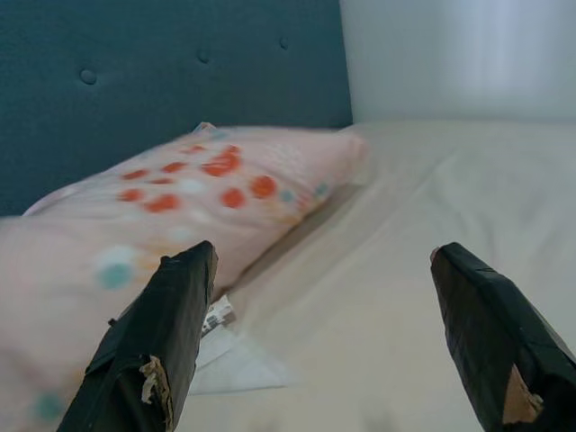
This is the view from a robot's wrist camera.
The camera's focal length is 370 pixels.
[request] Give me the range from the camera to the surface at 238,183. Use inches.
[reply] About 16 inches.
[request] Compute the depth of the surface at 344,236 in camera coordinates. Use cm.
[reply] About 48 centimetres.
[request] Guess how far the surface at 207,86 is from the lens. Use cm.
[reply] About 72 centimetres.
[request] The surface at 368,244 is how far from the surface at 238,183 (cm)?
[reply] About 18 centimetres.
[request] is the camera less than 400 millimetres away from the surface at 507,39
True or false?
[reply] False.
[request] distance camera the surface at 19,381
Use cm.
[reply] About 27 centimetres.
